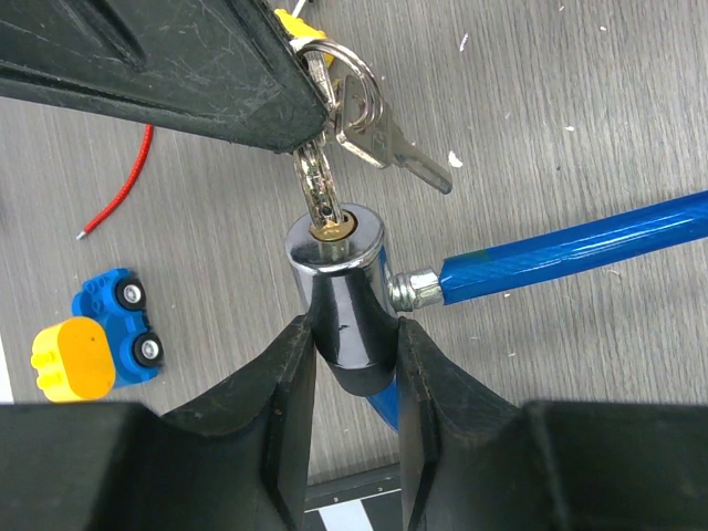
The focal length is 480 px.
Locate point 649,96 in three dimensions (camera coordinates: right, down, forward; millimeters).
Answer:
(145, -83, 231)

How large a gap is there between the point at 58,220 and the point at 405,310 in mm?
436

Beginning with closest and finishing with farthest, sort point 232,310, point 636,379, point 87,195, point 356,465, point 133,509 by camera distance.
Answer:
point 133,509 → point 636,379 → point 356,465 → point 232,310 → point 87,195

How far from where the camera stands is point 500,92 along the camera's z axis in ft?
0.859

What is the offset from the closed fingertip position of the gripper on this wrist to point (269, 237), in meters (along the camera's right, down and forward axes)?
(-0.059, -0.039, 0.192)

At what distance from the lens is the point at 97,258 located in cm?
42.7

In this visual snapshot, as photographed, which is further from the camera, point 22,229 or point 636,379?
point 22,229

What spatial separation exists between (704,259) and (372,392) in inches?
7.52

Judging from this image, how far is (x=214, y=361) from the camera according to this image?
0.378 m

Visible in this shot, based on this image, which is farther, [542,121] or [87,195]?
[87,195]

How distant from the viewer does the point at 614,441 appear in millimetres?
32

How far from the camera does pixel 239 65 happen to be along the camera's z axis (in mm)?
90

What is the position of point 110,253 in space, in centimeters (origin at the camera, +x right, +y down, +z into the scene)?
(-21.3, -1.0, 41.9)

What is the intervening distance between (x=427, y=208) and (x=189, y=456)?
25.4 cm

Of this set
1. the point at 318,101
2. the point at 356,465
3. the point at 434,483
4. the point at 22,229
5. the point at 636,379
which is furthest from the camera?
the point at 22,229

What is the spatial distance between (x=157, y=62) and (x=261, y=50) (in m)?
0.019

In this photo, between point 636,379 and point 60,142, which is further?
point 60,142

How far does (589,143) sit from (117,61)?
0.754 feet

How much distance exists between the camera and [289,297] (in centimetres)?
33.9

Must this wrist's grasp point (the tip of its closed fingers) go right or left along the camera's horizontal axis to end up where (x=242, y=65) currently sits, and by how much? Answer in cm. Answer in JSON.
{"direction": "left", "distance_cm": 2.0}

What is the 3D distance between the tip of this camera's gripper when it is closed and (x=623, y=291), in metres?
0.170

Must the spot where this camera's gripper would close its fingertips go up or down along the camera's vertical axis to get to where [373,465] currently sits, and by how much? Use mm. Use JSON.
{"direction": "down", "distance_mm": 116}

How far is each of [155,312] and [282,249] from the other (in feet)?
0.466

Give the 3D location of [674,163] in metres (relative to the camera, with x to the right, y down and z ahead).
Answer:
(0.157, -0.050, 0.229)

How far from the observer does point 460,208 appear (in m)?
0.278

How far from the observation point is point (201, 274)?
0.374 meters

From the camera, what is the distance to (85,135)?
0.417 m
